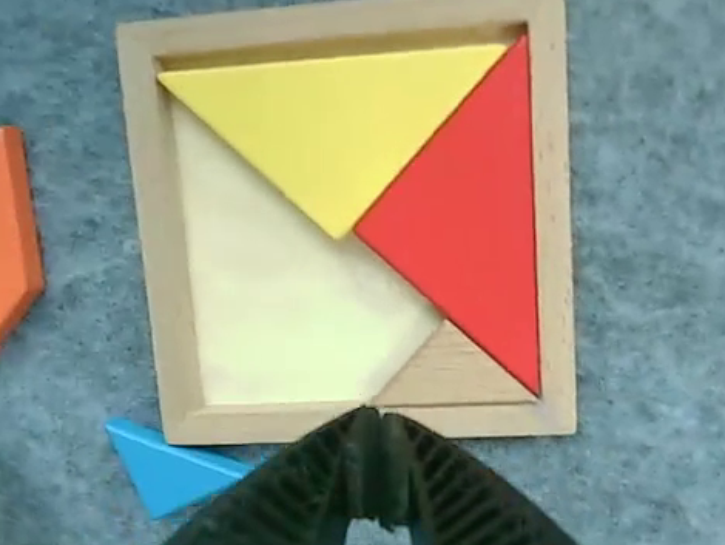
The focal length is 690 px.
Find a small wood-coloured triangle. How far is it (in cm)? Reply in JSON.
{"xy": [448, 371], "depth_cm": 18.8}
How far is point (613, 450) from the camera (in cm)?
19.2
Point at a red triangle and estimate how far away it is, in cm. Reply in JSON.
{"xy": [471, 235], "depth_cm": 18.1}
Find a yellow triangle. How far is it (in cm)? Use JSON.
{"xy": [332, 119], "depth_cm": 18.2}
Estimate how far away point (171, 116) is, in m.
0.194
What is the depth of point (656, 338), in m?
0.187
